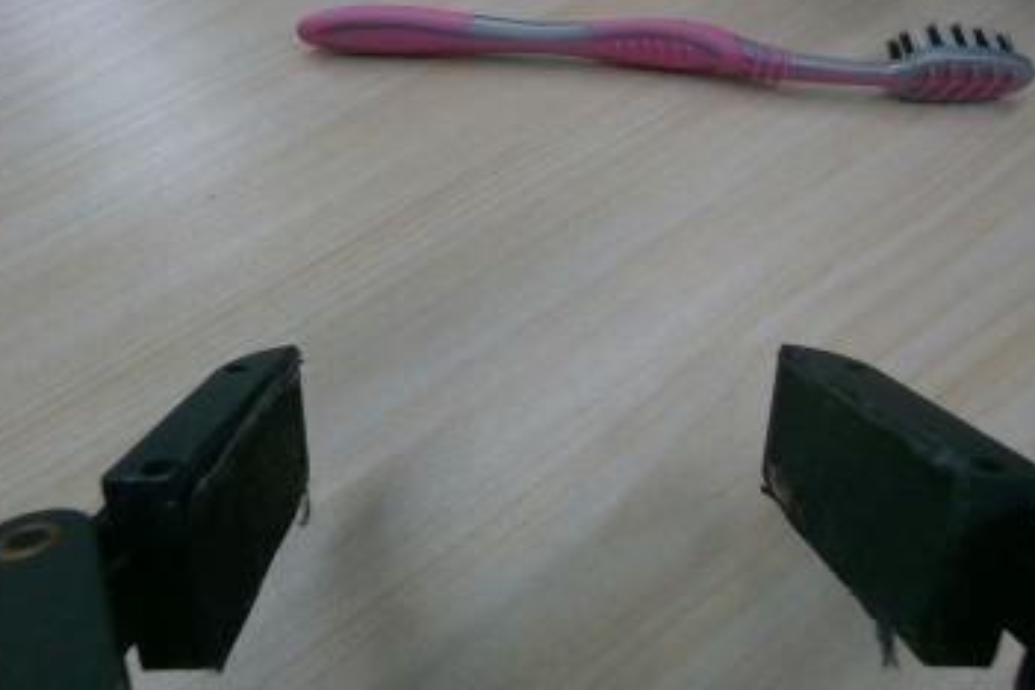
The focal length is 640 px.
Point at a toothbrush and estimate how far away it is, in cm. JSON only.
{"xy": [956, 63], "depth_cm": 15.1}
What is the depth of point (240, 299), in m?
0.147
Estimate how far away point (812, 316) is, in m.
0.130
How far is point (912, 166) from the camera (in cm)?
14.8
